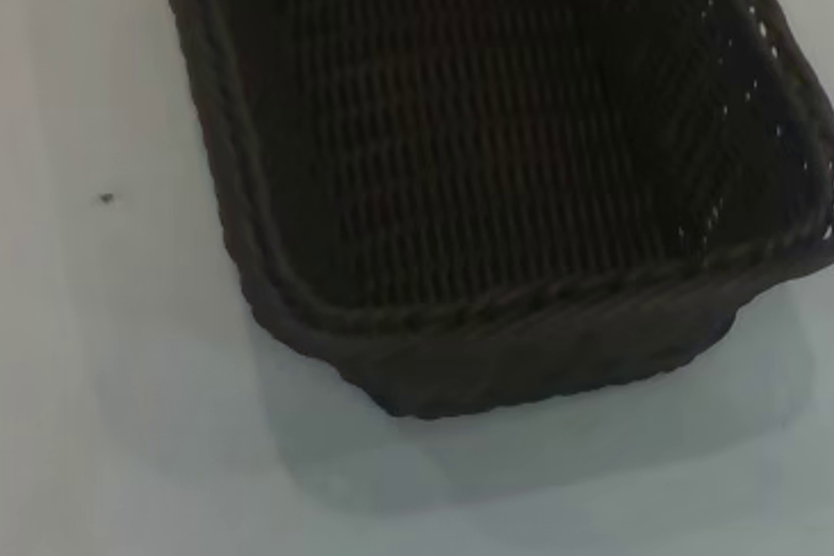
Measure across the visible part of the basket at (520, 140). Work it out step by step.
Actual size ≈ 19.6 cm
Edges: (215, 176), (803, 61)
Apparent size = sqrt((803 - 215)^2 + (176 - 61)^2) = 599 px
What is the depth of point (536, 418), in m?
0.511
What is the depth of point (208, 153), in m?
0.429
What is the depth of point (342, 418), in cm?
50.4
